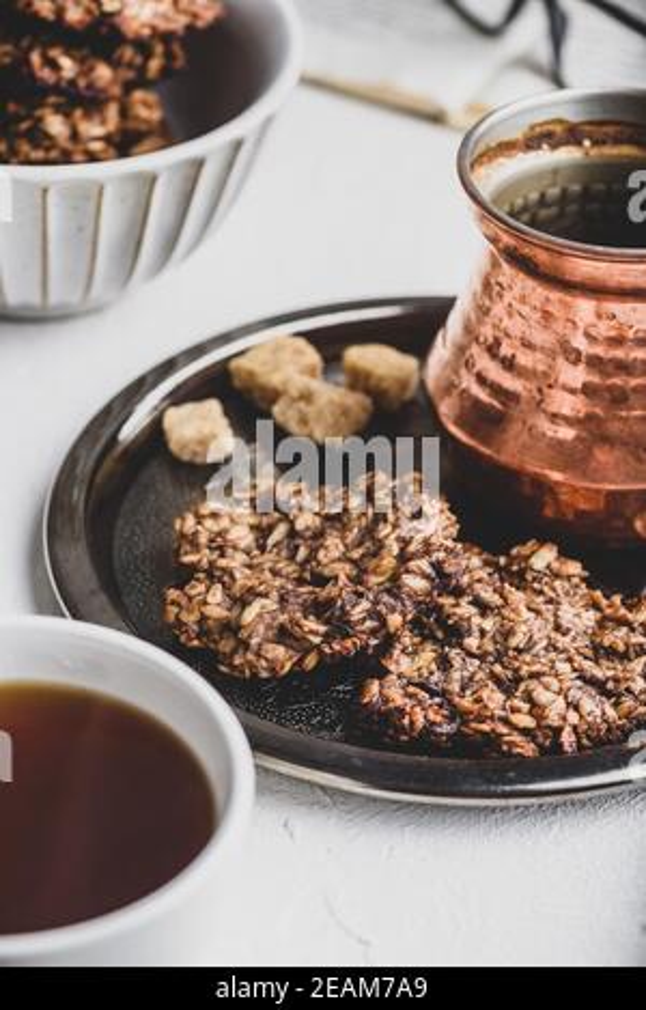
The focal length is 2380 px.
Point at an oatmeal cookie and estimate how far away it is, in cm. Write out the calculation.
Location: (300, 580)
Edge pixels: (166, 612), (455, 532)
Span in pixels = sqrt((455 - 166)^2 + (612 - 532)^2) = 300 px
Actual span ≈ 6.7 cm
Distance = focal length * actual span / span in pixels = 2380 * 6.7 / 300 = 53.2 cm
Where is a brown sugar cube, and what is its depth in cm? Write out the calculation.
Location: (321, 410)
Edge pixels: (274, 408), (371, 414)
Span in pixels = sqrt((371 - 274)^2 + (414 - 408)^2) = 97 px
Actual span ≈ 2.4 cm
Distance = focal length * actual span / span in pixels = 2380 * 2.4 / 97 = 58.9 cm
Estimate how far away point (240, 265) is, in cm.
68.8
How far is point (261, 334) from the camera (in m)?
0.618
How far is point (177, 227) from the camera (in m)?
0.618
